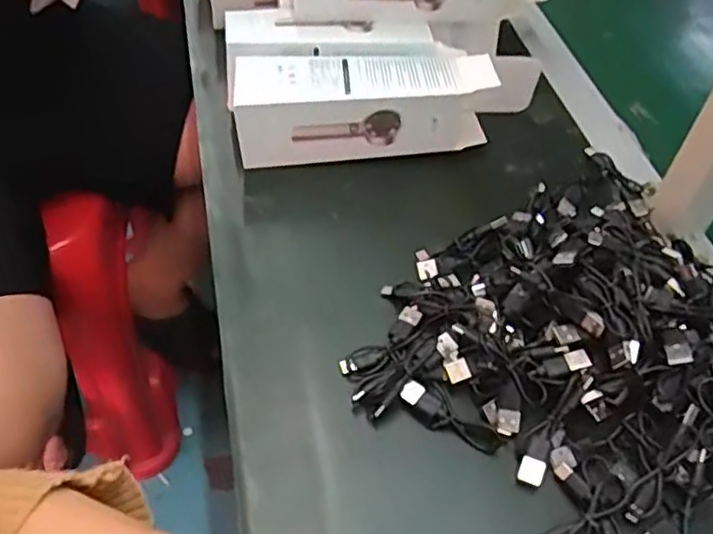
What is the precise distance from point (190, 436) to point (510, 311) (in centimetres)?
88.1

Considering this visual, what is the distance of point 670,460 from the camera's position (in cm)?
36.9

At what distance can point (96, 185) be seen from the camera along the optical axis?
90.6 centimetres

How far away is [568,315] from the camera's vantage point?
406 mm

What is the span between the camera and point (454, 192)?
20.88 inches

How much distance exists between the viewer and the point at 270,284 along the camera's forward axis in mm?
467

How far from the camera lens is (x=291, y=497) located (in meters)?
0.37

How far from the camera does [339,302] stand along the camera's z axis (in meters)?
0.46

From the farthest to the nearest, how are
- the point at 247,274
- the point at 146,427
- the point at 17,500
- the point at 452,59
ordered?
the point at 146,427 → the point at 452,59 → the point at 247,274 → the point at 17,500

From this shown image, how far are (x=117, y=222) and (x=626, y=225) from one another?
69.0 cm

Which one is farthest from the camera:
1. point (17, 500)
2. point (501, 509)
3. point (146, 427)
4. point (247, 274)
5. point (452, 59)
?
point (146, 427)

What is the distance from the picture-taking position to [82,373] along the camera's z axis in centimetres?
91.2

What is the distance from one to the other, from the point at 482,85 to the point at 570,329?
19.5 centimetres

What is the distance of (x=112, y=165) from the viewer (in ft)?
2.91

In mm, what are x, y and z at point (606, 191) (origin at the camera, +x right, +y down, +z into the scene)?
(188, -57, 536)

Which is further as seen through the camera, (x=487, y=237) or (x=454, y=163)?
(x=454, y=163)

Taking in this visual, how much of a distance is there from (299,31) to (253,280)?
0.21m

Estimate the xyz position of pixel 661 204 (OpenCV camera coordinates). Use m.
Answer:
(0.203, -0.042, 0.474)

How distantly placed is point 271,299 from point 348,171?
5.39 inches

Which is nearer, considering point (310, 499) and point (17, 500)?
point (17, 500)

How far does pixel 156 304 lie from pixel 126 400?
0.15m

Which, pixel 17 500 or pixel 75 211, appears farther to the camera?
pixel 75 211

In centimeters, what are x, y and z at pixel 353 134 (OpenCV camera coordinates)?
(-0.2, -9.7, 52.2)
